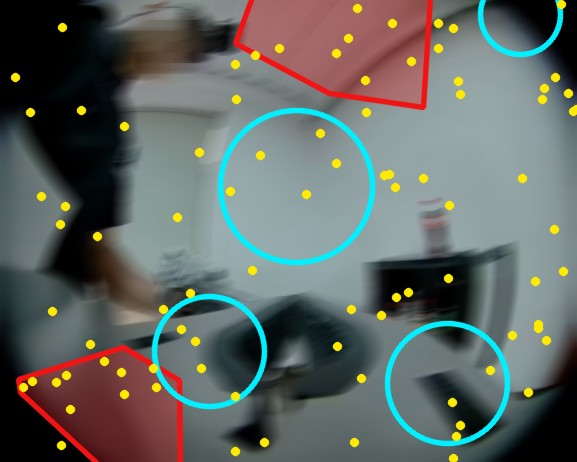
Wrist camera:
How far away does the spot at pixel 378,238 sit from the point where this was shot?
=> I'd say 85.4 cm.
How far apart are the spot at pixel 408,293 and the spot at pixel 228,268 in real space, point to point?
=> Best guess: 102.7 cm.
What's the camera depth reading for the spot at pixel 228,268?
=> 80.7 cm, roughly.
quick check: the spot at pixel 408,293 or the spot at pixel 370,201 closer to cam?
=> Should be the spot at pixel 408,293.
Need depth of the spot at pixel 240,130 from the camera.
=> Its depth is about 102.3 cm.
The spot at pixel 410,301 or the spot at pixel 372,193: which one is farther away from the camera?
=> Looks like the spot at pixel 372,193.
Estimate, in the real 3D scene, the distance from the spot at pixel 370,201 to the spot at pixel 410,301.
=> roughly 70.3 cm
